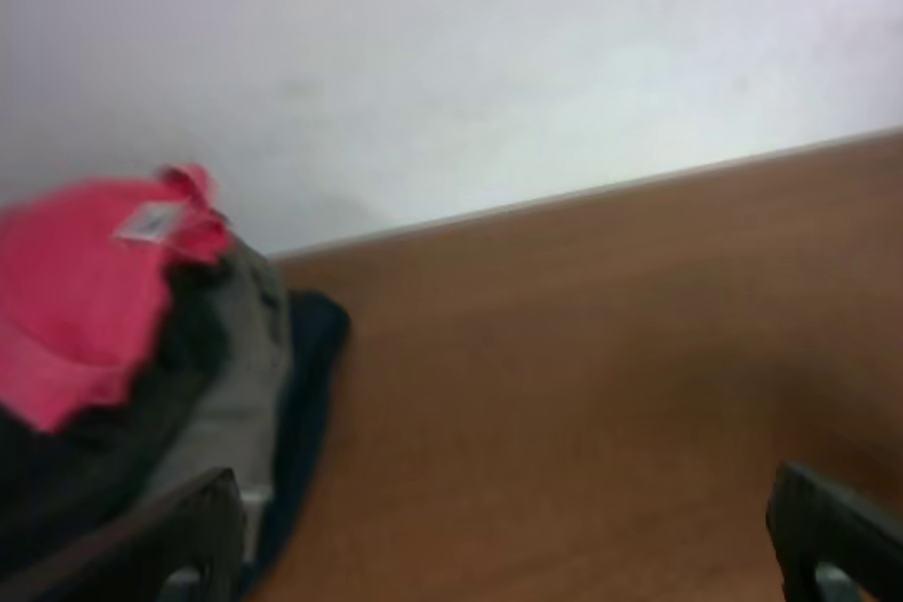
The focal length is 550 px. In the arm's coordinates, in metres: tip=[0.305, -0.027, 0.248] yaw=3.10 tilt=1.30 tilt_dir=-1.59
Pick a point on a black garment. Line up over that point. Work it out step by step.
Black garment: pixel (316, 315)
Spot straight below the gripper: below the image
Gap right in the image ~ -0.178 m
Gap up in the image ~ 0.280 m
Image right, in the arm's axes = (cos(yaw), sin(yaw)) = (cos(3.10), sin(3.10)) = (-0.999, 0.042)
Image up, in the arm's axes = (-sin(yaw), cos(yaw)) = (-0.042, -0.999)
Move = gap right * image right + gap up * image up = -0.178 * (-0.999, 0.042) + 0.280 * (-0.042, -0.999) = (0.166, -0.287) m
New position = tip + move = (0.305, -0.027) + (0.166, -0.287) = (0.471, -0.314) m
Distance to move = sqrt(0.166**2 + (-0.287)**2) = 0.332 m
Lined up to begin with (within 0.02 m)? 0.332 >= 0.02, so no
